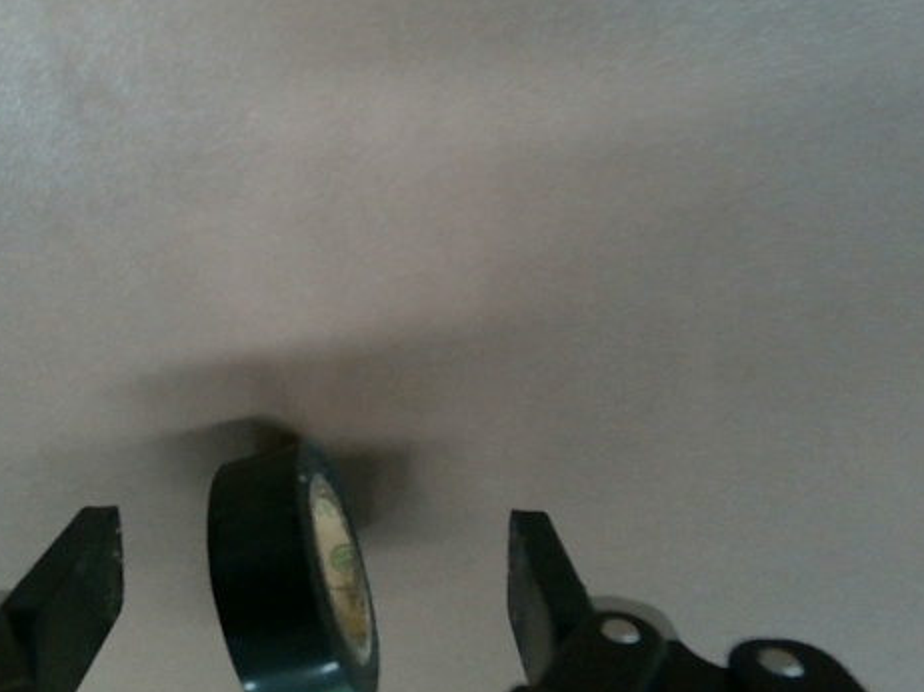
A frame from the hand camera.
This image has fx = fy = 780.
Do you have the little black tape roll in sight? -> yes
